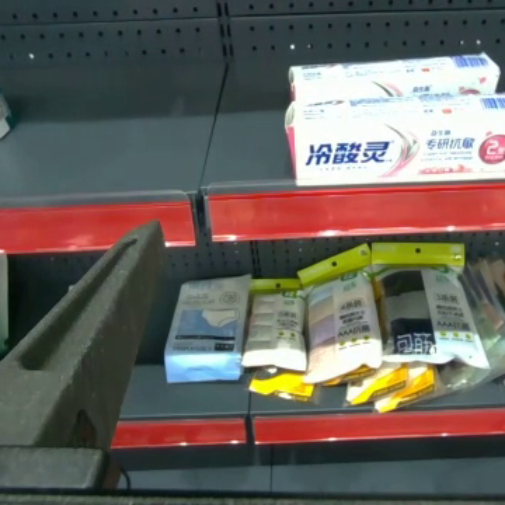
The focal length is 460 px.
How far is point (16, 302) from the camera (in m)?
0.845
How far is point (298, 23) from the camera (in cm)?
57.6
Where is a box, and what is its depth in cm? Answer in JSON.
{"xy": [428, 138], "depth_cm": 34.7}
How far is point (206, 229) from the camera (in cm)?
38.7
